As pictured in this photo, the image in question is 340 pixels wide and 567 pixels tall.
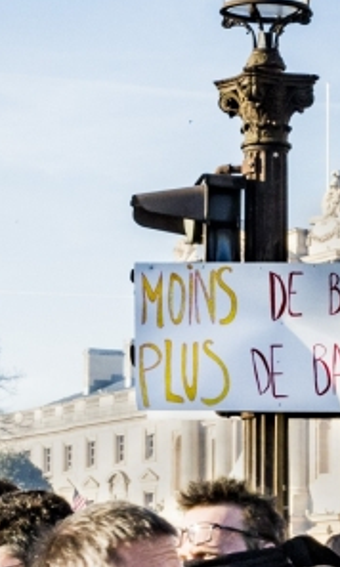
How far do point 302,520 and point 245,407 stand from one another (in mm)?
70403

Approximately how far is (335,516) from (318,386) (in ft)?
225

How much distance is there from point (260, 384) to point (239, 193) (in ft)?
2.06

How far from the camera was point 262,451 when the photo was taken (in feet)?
19.9

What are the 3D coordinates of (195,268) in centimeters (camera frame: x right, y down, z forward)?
(8, -5, 608)

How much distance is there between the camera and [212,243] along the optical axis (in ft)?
20.5

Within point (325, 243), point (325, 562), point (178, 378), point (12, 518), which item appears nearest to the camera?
point (12, 518)

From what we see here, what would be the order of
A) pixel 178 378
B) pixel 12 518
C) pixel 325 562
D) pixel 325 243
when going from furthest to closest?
pixel 325 243 > pixel 178 378 > pixel 325 562 > pixel 12 518

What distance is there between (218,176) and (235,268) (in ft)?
1.03

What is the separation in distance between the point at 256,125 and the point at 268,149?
8cm

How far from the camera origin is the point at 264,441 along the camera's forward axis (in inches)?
240

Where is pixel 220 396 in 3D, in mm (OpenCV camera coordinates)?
(148, 330, 5988)

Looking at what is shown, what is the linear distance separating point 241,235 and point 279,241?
130mm

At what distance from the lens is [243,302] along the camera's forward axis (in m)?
6.08

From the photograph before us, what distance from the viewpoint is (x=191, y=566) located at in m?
4.90

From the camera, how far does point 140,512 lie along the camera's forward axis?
334 centimetres

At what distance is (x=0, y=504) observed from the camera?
13.8 feet

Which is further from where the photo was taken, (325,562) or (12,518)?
(325,562)

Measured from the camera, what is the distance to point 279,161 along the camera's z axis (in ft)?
20.6

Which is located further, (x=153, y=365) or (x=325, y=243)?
(x=325, y=243)

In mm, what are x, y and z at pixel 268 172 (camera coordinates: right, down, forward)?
(300, -337, 6257)

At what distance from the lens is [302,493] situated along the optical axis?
253ft

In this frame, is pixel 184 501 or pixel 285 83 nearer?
pixel 184 501
